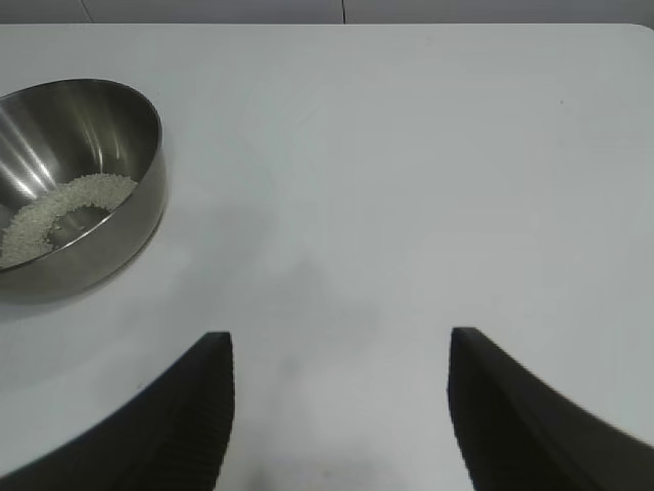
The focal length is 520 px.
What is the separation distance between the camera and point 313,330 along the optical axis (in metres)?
0.323

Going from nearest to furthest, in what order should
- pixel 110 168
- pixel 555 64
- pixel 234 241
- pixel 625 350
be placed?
pixel 625 350 < pixel 234 241 < pixel 110 168 < pixel 555 64

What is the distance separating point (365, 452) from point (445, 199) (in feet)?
0.643

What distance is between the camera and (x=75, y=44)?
1.953ft

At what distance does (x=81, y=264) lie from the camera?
1.014ft

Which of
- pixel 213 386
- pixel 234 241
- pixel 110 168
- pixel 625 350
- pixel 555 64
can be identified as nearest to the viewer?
pixel 213 386

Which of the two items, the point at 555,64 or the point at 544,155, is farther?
the point at 555,64

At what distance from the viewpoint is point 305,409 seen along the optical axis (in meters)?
0.290

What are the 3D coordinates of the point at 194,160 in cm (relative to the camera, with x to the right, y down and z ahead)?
(-11.5, -6.2, 44.3)

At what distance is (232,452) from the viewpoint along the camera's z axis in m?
0.277

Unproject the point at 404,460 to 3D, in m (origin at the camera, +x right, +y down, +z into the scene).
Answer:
(0.038, 0.115, 0.269)

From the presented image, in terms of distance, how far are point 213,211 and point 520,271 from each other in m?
0.225

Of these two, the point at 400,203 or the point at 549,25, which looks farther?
the point at 549,25

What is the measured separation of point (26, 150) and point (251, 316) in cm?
23.8

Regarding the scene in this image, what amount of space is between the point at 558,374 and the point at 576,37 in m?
0.392

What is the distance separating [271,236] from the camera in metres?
0.379

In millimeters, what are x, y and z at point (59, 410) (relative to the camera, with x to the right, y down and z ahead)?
(-153, 100, 299)

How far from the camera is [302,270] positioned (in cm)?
35.6

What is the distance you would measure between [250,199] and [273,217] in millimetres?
28

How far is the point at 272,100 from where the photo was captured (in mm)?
497

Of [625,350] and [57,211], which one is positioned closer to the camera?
[625,350]

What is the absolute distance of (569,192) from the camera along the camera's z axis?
0.391 metres

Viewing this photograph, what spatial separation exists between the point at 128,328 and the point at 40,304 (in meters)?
0.068
